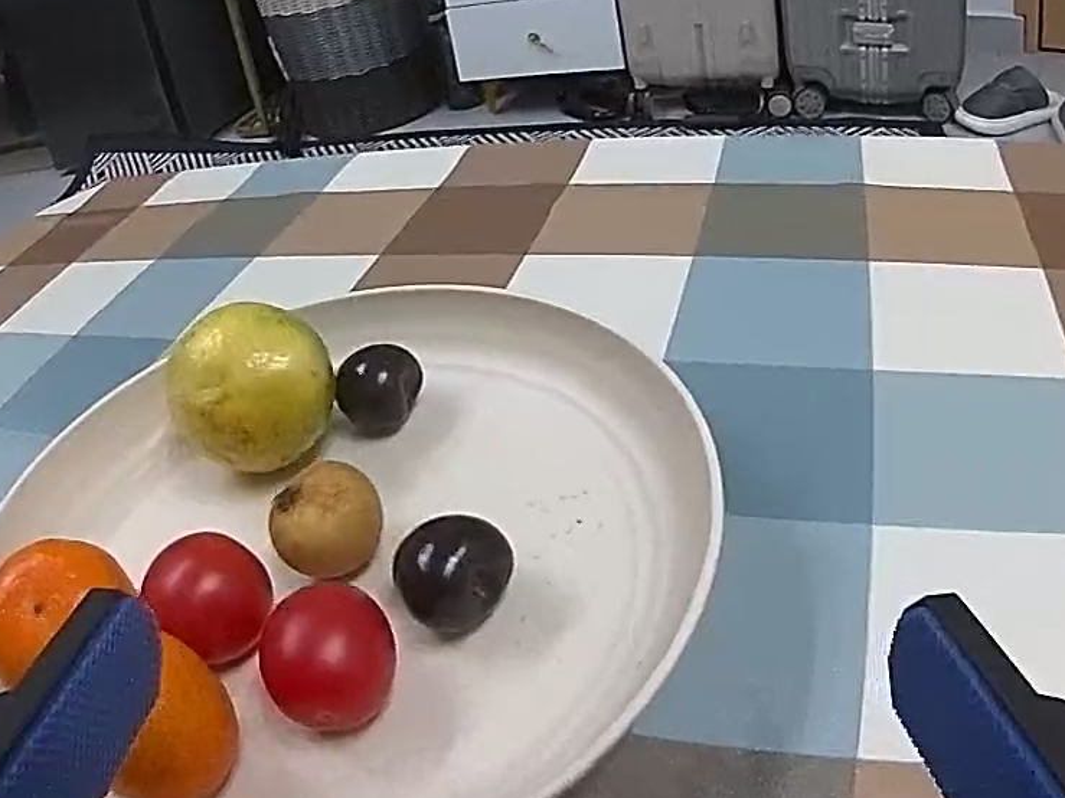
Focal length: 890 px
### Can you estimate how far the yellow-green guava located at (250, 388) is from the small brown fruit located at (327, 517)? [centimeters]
4.7 cm

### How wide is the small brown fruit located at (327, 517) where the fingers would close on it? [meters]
0.030 m

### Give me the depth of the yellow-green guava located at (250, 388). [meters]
0.233 m

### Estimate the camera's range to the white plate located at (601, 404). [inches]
9.8 in

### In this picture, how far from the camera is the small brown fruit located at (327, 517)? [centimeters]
21.1 cm

